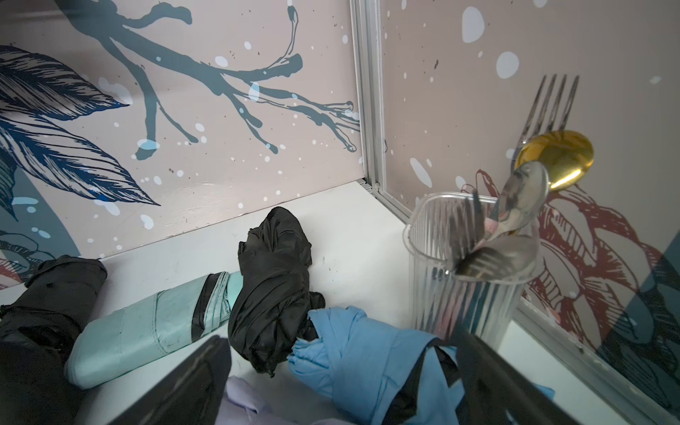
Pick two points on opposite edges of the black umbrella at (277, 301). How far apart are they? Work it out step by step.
Physical size ≈ 17.0 cm
Edges: (268, 374), (290, 212)
Apparent size = √((290 - 268)² + (374 - 212)²) = 163 px
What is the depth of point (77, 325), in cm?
25.7
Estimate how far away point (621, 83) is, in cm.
17.2
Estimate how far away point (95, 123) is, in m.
0.379
